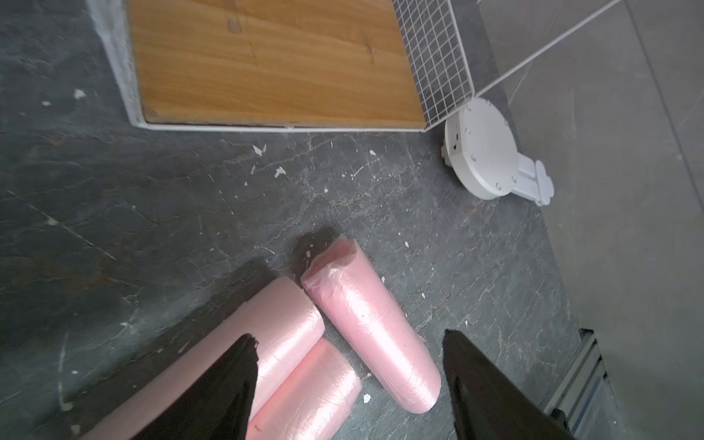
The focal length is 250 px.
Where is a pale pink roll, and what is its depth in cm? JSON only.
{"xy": [341, 280], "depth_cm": 18.3}
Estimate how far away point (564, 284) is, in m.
0.47
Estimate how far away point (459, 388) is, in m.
0.08
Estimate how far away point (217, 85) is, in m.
0.19
